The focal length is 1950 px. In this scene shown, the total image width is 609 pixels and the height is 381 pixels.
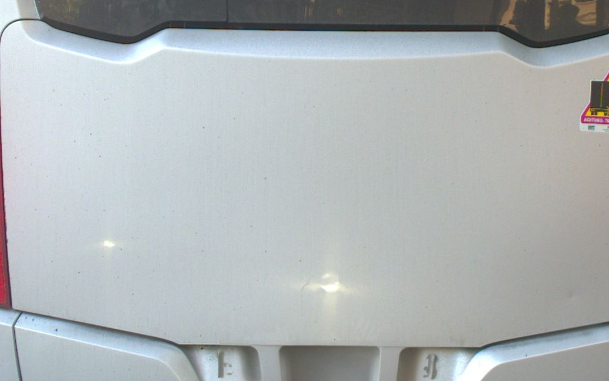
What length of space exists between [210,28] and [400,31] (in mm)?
612

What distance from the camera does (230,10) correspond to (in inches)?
246

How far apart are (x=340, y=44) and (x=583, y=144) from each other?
848 mm

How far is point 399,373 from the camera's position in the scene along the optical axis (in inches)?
248

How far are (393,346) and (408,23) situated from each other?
104 cm

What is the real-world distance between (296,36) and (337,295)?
2.75 feet

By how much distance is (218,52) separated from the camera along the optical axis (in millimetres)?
6233

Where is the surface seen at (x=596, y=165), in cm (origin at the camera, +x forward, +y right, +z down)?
(634, 94, -8)

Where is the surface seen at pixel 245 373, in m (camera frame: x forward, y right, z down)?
(6.31, -0.19, 0.59)

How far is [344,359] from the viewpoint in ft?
20.8

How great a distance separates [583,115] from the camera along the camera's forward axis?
20.8ft

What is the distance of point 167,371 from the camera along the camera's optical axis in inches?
247

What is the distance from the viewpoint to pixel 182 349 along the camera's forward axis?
6262 millimetres

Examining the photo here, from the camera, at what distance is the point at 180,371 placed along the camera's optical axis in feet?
20.5

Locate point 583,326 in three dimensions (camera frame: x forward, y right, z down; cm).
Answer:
(633, 90, 43)

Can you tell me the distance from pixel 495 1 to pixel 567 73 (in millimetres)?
327

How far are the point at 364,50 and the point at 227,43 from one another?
443mm

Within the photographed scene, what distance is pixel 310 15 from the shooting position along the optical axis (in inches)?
245
